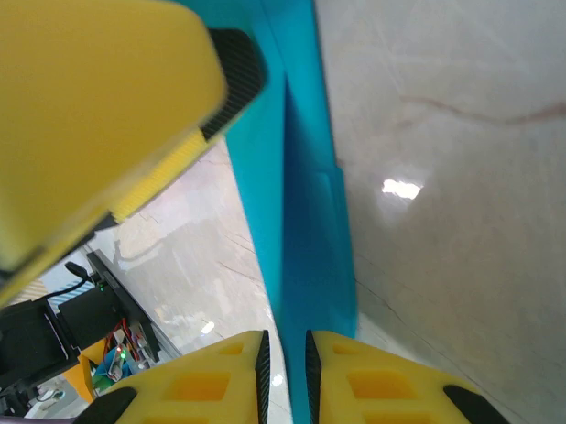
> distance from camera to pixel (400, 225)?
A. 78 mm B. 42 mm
A
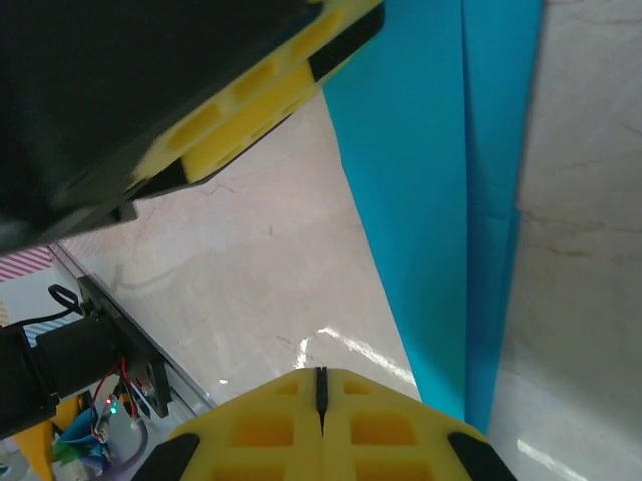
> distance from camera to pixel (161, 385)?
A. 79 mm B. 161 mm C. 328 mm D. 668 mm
C
